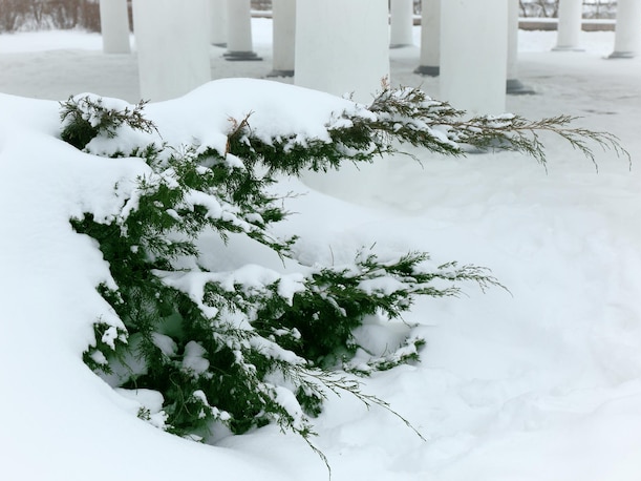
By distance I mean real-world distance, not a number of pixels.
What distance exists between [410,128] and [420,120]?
84mm

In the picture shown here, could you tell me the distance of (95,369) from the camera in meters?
3.23

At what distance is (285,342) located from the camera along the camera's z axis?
3.98 m

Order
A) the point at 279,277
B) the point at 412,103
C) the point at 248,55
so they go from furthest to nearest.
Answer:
the point at 248,55 > the point at 412,103 > the point at 279,277

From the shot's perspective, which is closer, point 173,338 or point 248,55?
point 173,338

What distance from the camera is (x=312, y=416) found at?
379 centimetres

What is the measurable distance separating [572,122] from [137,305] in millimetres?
8288

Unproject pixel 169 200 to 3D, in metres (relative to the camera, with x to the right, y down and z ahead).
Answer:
(-0.60, -0.16, 3.27)

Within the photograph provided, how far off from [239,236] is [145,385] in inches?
41.8

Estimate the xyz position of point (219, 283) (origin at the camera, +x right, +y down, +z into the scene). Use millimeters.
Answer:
(-442, 186, 3615)

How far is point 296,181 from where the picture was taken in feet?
20.4

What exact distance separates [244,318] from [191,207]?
0.55 m

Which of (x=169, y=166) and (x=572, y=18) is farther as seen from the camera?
(x=572, y=18)

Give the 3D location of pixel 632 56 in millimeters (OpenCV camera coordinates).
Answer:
(7541, -4456, 19958)

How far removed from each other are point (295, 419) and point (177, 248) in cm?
108

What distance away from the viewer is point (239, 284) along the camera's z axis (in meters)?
3.66

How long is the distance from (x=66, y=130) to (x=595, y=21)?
27552mm

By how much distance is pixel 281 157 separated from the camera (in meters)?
4.22

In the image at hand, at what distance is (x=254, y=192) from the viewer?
13.5ft

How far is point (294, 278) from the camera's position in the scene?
371 centimetres

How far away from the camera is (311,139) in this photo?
4.16 metres

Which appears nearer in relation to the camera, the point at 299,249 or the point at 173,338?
the point at 173,338

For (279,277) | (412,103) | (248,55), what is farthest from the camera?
(248,55)
